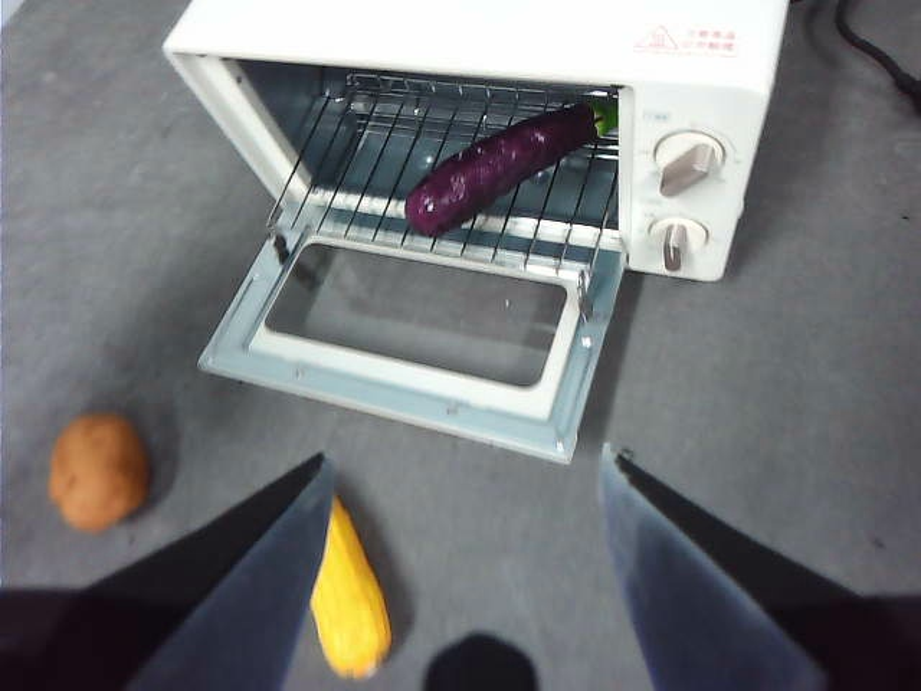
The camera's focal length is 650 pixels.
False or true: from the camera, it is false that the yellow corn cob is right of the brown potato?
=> false
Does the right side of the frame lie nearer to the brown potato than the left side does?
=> no
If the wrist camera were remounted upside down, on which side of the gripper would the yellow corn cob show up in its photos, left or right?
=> right
